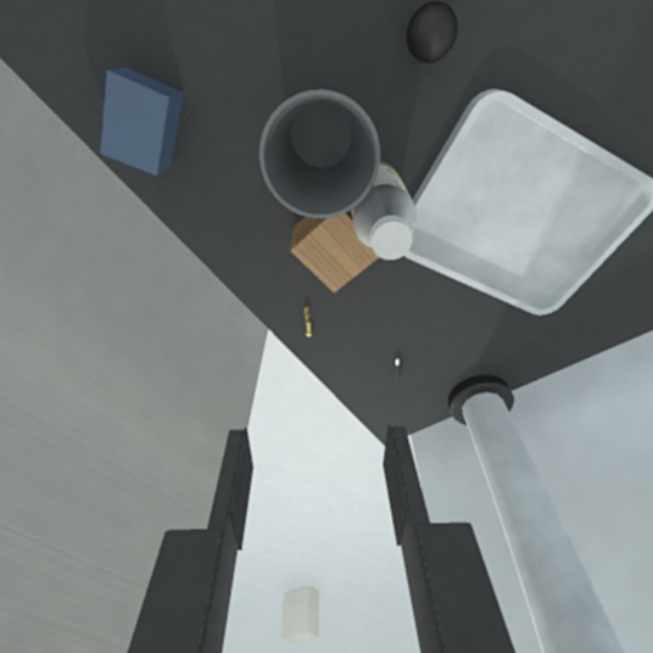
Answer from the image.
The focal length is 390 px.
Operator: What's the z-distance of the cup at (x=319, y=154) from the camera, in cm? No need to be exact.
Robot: 38
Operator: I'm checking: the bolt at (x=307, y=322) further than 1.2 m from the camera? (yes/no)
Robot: no
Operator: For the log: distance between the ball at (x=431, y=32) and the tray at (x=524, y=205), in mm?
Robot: 196
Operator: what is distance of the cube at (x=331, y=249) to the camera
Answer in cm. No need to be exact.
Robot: 38
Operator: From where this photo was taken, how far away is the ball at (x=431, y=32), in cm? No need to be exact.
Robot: 30
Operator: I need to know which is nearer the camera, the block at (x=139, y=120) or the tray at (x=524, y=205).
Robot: block
